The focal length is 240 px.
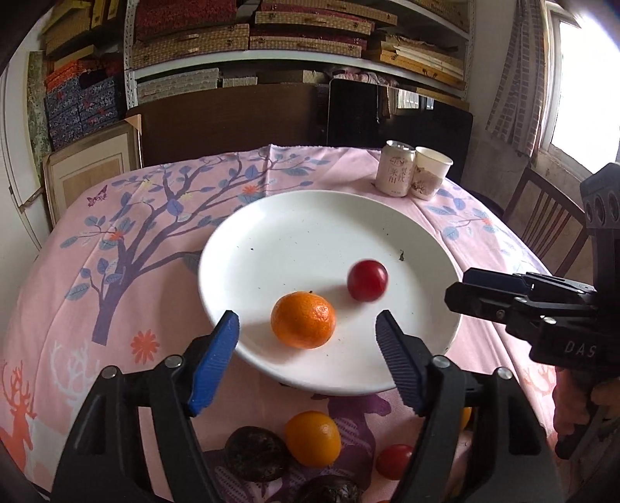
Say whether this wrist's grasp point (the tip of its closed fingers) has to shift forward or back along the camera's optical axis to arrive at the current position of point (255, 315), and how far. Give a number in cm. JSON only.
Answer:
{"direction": "forward", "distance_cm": 6.7}

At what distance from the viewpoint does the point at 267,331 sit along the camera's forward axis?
7.35 inches

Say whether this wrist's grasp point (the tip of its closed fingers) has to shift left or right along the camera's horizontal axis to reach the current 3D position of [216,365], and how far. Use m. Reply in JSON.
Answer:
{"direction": "left", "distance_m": 0.035}

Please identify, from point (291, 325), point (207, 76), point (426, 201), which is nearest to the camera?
point (291, 325)

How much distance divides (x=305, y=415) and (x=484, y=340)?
0.198 metres

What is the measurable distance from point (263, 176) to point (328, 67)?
1007 mm

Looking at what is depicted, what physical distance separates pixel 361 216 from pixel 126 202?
39.6cm

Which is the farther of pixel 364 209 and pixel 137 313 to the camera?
pixel 364 209

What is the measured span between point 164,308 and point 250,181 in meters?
0.265

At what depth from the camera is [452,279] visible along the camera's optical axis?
0.211 metres

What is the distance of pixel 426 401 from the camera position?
0.058 meters

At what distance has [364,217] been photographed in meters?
0.306

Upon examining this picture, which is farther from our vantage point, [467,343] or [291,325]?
[467,343]

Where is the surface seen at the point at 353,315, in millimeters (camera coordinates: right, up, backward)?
(42, -54, -204)

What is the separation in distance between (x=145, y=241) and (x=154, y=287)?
9.1 cm

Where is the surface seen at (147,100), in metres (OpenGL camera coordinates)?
(-0.722, 0.701, -0.731)

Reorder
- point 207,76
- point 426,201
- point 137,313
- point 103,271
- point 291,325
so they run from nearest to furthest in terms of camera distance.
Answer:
point 291,325, point 137,313, point 103,271, point 426,201, point 207,76

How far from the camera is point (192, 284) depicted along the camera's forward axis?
0.726 ft

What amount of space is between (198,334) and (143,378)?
12.8 cm

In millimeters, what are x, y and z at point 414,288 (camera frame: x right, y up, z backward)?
(113, -36, -231)

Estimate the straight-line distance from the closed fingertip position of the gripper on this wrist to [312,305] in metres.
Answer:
0.027

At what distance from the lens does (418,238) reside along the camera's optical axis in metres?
0.268

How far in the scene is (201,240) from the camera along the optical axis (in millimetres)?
273

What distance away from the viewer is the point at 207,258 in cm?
20.4

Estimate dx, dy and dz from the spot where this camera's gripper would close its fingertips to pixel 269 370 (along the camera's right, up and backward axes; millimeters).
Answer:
(-22, -36, -3)

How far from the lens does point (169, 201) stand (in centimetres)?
33.8

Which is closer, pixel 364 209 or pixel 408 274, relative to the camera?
pixel 408 274
